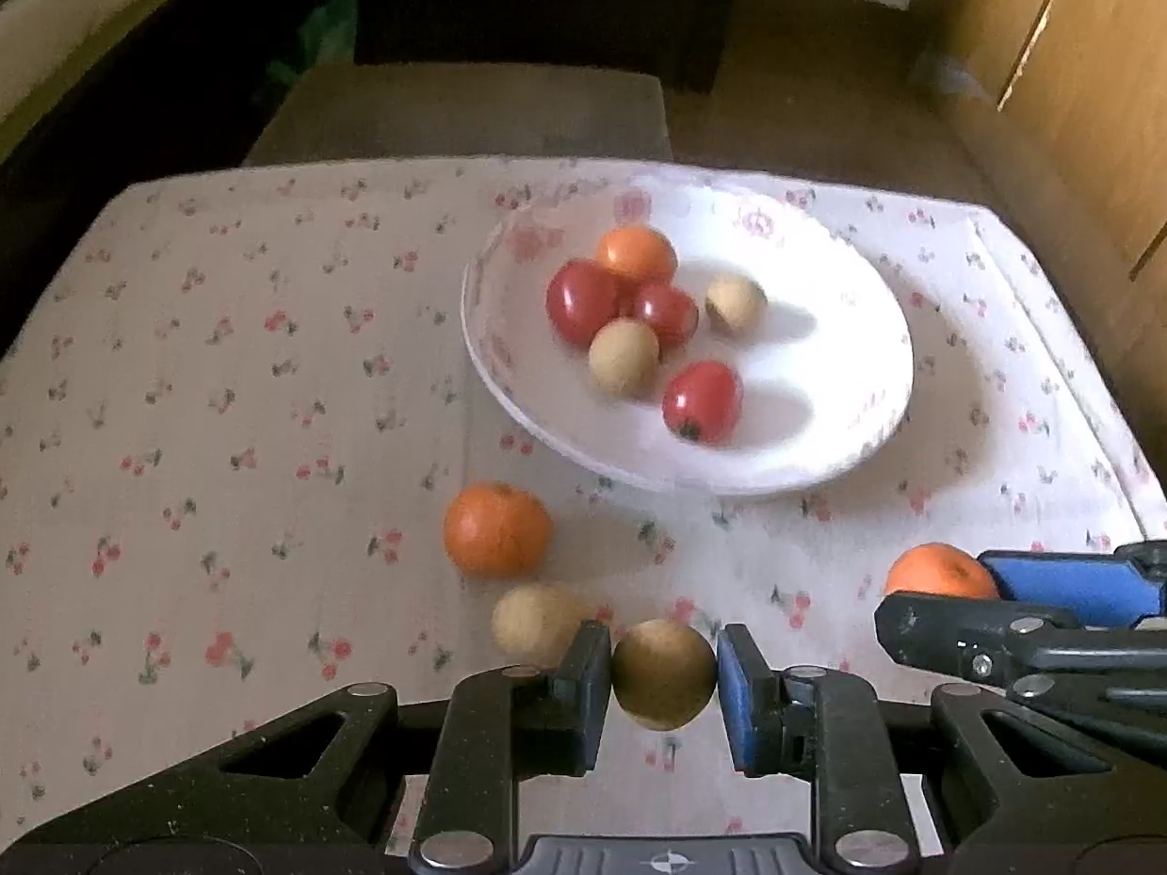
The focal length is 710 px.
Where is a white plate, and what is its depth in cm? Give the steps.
Pixel: (824, 366)
Edges: (461, 304), (912, 373)
Apparent span = sqrt((912 - 461)^2 + (373 - 304)^2) = 456 px
Actual span: about 18.4 cm
Depth = focal length * actual span / apparent span = 710 * 18.4 / 456 = 28.6 cm
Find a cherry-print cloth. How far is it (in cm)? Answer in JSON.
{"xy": [181, 527], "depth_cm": 21.7}
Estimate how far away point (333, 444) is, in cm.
25.1
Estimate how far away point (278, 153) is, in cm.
36.4
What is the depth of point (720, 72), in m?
1.042
